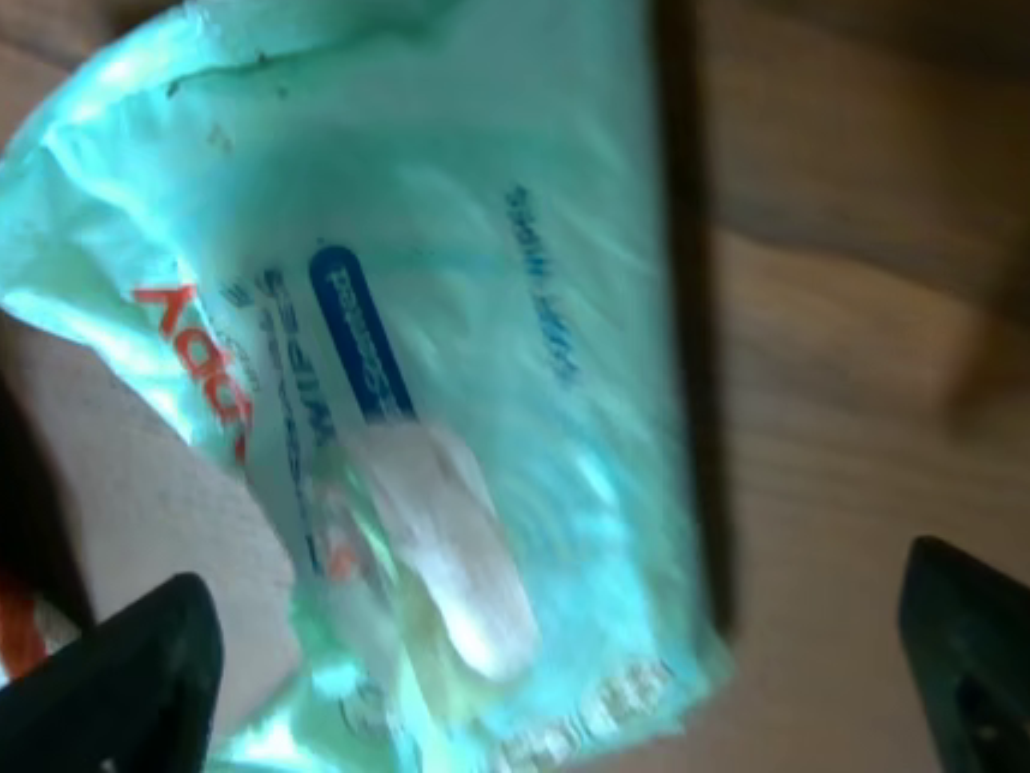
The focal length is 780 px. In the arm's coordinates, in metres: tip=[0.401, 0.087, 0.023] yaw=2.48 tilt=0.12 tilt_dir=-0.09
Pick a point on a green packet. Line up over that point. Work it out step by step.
Green packet: pixel (320, 207)
Where the gripper would land: (539, 582)
Error right in the image ≈ -0.026 m
Error up in the image ≈ 0.047 m
Image right, in the arm's axes = (cos(yaw), sin(yaw)) = (cos(2.48), sin(2.48)) = (-0.789, 0.614)
Image up, in the arm's axes = (-sin(yaw), cos(yaw)) = (-0.614, -0.789)
Move = error right × image right + error up × image up = -0.026 × (-0.789, 0.614) + 0.047 × (-0.614, -0.789) = (-0.008, -0.053) m
Goal = tip + move = (0.401, 0.087) + (-0.008, -0.053) = (0.393, 0.034) m
Distance to move = √((-0.008)² + (-0.053)²) = 0.054 m
Lined up before the move (within 0.02 m)? 0.054 ≥ 0.02, so no
